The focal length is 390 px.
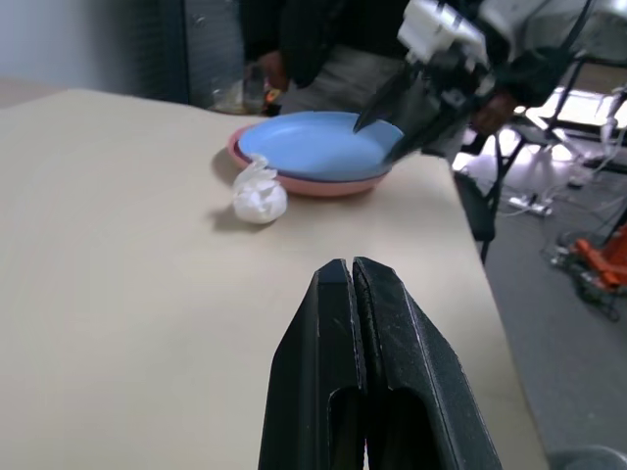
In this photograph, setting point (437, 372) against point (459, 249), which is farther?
point (459, 249)

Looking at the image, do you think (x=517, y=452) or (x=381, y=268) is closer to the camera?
(x=381, y=268)

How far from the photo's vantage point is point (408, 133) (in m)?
0.375

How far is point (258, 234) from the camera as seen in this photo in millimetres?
325

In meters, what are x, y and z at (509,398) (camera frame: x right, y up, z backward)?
(0.112, -0.092, -0.219)

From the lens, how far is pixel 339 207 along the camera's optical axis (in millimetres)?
377

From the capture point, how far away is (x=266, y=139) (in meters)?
0.469

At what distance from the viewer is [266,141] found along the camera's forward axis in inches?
18.39

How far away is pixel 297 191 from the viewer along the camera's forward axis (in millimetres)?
380

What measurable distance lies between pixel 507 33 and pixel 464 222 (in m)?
0.170

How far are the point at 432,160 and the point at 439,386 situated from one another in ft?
1.674

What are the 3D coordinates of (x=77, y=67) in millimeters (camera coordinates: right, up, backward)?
(-539, 389, -872)

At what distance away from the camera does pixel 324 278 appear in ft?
0.263

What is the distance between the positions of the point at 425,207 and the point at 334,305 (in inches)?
13.71

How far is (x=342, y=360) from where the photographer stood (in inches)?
2.40

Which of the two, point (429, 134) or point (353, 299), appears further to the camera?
point (429, 134)
